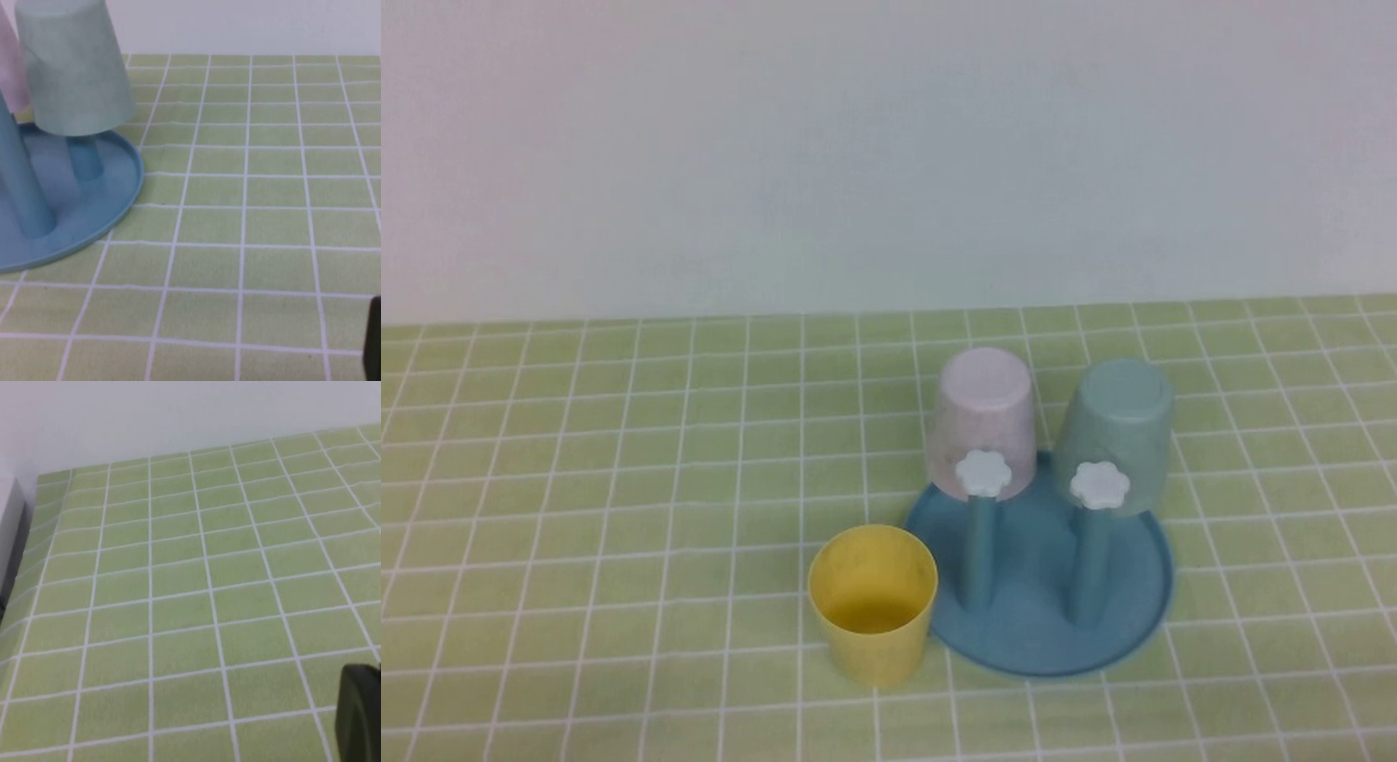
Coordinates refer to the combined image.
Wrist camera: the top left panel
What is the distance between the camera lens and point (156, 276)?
1.059 ft

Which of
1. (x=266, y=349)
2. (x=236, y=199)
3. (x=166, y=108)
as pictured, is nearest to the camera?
(x=266, y=349)

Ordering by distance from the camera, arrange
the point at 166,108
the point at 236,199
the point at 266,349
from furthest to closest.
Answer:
1. the point at 166,108
2. the point at 236,199
3. the point at 266,349

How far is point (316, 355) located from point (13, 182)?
22.1cm

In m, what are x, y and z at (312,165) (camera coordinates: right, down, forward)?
(0.105, -0.022, 0.409)

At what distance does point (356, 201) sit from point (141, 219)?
167mm

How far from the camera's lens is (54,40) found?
31.2 cm

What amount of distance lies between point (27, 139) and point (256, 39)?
292 millimetres

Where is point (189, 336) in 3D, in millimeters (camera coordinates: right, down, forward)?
(-1, 87, 285)

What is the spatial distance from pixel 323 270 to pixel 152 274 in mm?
115

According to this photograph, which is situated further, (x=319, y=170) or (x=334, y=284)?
(x=319, y=170)

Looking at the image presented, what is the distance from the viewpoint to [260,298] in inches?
11.96

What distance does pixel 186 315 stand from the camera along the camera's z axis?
0.973 feet

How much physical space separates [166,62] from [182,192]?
24.7 centimetres

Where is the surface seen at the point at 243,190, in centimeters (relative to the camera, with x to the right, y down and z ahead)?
(4.3, 0.0, 38.9)

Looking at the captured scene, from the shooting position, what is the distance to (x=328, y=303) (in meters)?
0.30

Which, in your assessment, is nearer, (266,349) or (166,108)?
(266,349)

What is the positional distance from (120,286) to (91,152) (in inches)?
4.89

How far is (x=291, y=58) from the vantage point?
22.56 inches

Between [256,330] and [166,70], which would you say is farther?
[166,70]

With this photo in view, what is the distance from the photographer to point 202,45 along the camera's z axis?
587 mm

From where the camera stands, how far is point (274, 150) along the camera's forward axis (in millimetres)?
429

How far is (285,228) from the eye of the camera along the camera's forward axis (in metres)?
0.35
